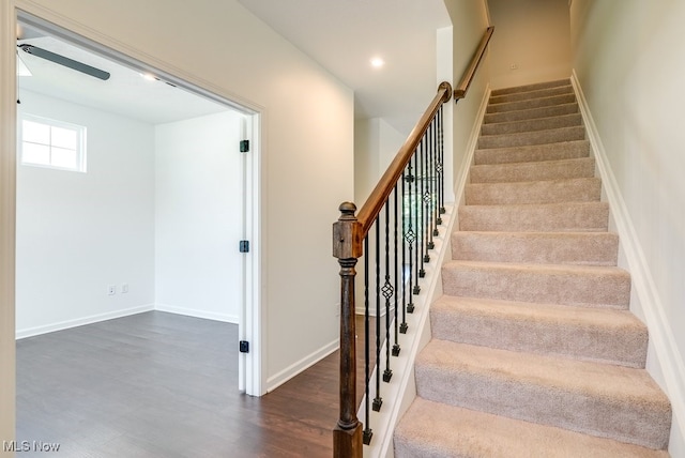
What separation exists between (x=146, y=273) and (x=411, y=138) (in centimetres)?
473

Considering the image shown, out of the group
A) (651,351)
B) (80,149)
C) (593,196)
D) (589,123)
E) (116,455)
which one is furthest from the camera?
(80,149)

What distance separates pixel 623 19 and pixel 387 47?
1.53 m

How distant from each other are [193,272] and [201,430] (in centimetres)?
317

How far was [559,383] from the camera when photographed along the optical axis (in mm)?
1363

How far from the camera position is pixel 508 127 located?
3.53m

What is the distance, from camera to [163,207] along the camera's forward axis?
5.15 meters

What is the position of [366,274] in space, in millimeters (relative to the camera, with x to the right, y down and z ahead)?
(95, 179, 1390)

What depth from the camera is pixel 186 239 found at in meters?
4.96

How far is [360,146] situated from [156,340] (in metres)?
3.47

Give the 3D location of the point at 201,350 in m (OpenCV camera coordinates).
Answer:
(-1.37, 1.18, 3.44)

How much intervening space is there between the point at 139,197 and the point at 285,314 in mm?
3499

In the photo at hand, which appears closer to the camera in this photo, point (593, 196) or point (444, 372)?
point (444, 372)

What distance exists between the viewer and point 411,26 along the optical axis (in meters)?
2.57

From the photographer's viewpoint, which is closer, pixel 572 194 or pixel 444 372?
pixel 444 372

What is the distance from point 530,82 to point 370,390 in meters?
5.54

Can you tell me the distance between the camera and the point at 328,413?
87.7 inches

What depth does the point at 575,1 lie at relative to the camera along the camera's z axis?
12.7ft

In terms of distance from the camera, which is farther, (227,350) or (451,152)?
(227,350)

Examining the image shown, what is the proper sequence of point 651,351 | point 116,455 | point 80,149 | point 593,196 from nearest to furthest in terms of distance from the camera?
point 651,351 → point 116,455 → point 593,196 → point 80,149

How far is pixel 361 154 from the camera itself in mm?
4977

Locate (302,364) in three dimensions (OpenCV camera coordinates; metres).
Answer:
(-0.33, 1.13, 2.94)

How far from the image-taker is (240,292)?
256 centimetres
